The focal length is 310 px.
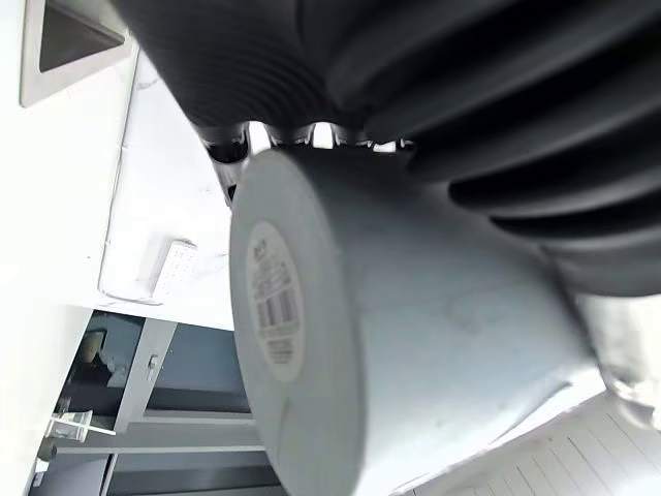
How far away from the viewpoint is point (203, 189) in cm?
74.4

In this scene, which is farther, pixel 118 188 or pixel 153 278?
pixel 153 278

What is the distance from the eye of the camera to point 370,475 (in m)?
0.062

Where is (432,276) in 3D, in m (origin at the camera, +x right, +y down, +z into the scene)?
(0.020, 0.005, 0.067)

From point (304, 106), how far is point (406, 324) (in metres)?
0.055

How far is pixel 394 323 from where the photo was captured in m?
0.064

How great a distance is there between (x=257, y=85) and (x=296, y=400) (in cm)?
7.6

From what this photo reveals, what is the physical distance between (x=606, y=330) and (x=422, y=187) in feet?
0.157

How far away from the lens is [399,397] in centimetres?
6.2

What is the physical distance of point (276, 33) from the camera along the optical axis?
0.198 ft

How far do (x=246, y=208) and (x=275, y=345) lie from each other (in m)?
0.042

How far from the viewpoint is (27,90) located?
27.0 centimetres

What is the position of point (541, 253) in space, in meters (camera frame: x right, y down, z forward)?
(0.045, 0.000, 0.069)

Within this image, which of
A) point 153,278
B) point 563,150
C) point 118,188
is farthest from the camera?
point 153,278

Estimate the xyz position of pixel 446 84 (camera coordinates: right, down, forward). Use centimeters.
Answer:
(1.8, -2.8, 5.2)

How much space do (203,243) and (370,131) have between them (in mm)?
858

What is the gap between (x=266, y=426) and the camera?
9.6 centimetres

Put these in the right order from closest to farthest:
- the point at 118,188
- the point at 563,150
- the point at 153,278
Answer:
1. the point at 563,150
2. the point at 118,188
3. the point at 153,278

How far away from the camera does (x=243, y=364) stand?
114 millimetres

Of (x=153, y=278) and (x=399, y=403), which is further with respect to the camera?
(x=153, y=278)

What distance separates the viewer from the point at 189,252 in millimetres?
849

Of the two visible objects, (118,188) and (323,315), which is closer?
(323,315)
